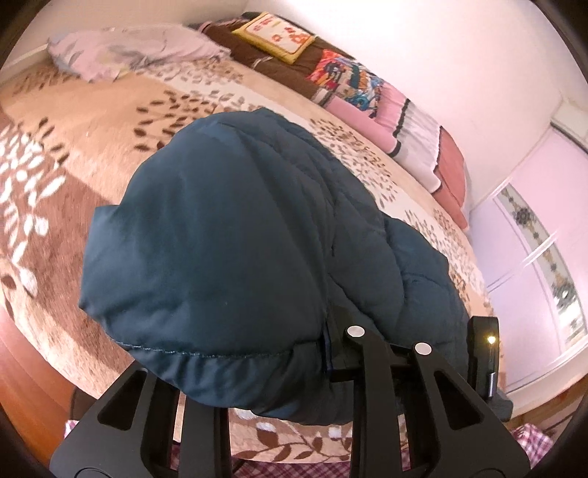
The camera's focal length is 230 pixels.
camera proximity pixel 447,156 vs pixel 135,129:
pixel 135,129
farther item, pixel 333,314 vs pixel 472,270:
pixel 472,270
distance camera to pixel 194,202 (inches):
2.6
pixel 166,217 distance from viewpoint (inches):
2.4
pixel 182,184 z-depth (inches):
2.6
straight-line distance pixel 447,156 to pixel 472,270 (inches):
31.9
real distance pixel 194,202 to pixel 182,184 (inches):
0.3
